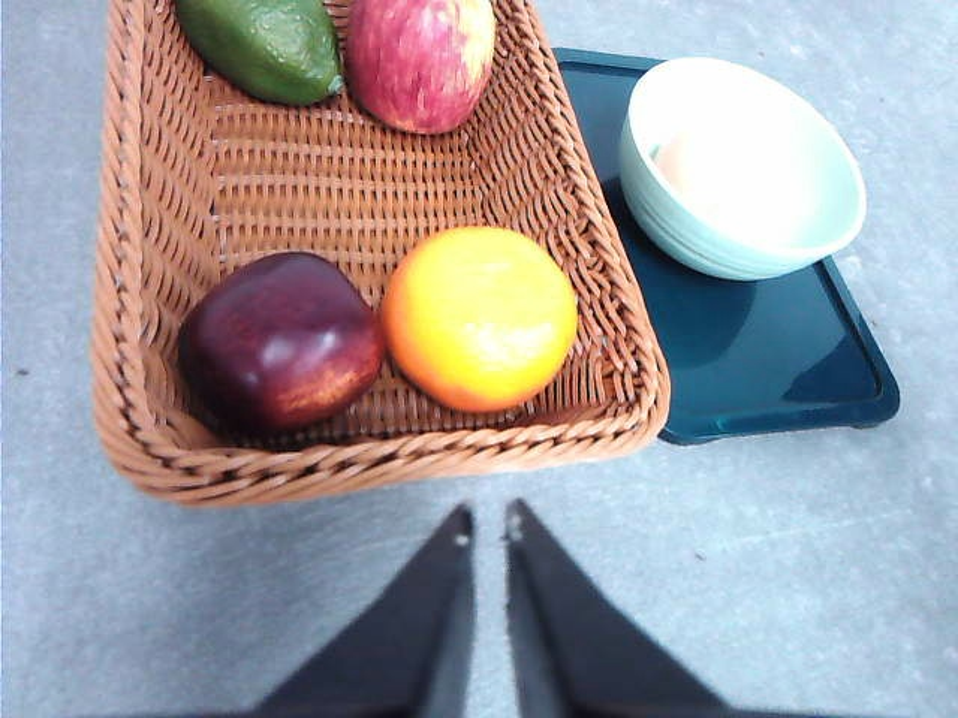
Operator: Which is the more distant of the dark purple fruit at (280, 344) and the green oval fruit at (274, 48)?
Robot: The green oval fruit
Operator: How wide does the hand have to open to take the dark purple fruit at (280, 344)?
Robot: 62 mm
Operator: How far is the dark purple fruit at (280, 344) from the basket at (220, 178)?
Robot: 133 mm
